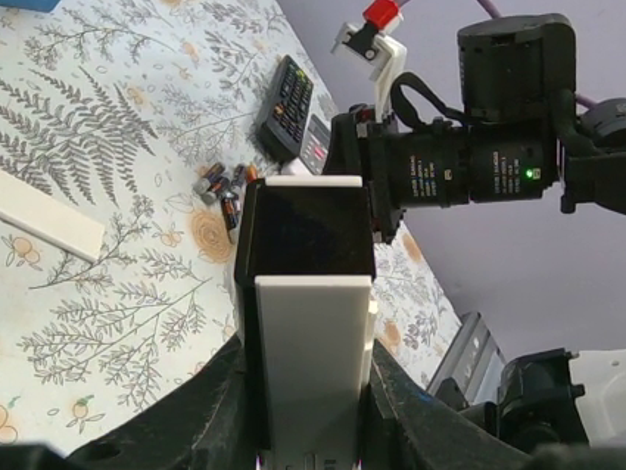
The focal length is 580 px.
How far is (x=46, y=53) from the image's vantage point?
392mm

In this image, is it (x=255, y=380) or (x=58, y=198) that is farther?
(x=58, y=198)

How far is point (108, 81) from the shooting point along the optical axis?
1.406ft

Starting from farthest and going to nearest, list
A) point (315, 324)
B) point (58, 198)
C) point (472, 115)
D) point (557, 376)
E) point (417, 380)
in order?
point (417, 380) > point (557, 376) > point (472, 115) > point (58, 198) > point (315, 324)

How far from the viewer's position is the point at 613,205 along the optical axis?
36.6 centimetres

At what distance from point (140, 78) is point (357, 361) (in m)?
0.413

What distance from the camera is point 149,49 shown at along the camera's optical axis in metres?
0.489

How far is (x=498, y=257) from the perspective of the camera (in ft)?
2.566

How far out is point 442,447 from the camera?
2.95 inches

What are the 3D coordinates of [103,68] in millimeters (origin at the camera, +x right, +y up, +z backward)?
(-153, 121, -431)

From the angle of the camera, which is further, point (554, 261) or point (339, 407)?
point (554, 261)

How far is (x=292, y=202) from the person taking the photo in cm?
10.2

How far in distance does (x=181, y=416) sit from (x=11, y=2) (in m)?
0.386

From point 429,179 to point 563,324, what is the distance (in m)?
0.475

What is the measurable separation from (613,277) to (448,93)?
1.035 feet

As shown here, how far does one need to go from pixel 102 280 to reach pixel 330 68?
1.817 ft

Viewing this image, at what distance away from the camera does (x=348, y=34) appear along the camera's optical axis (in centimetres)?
40.3

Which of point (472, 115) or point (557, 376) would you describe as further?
point (557, 376)

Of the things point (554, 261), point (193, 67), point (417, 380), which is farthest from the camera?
point (554, 261)

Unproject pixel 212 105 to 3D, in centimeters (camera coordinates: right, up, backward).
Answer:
(-9.0, 11.6, -52.8)

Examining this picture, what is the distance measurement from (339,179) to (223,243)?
1.135 ft

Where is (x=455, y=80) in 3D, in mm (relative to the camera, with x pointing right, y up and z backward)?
(182, 195, -746)

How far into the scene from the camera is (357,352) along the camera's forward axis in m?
0.099
